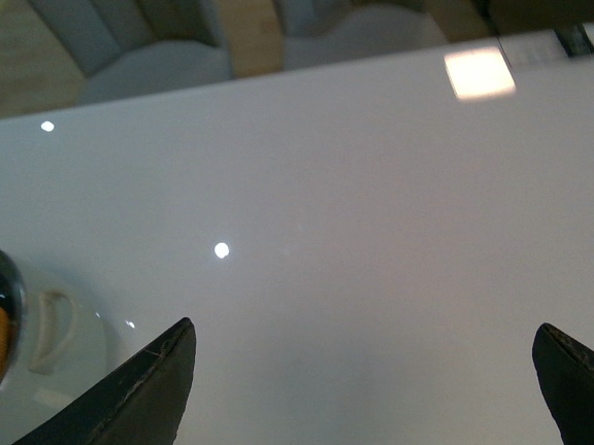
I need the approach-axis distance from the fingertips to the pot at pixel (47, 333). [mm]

191

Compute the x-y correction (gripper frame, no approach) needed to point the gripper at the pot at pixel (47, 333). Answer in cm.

left by 25.5 / down by 17.5

